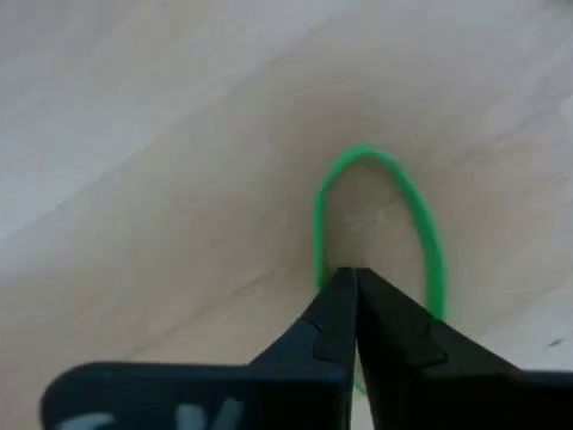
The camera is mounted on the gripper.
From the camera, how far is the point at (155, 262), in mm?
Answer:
Roughly 105 mm.
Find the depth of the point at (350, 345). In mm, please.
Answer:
Around 64 mm.
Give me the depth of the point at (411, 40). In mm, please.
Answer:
Estimated at 90 mm.
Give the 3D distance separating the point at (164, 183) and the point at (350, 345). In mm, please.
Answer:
Estimated: 63 mm.
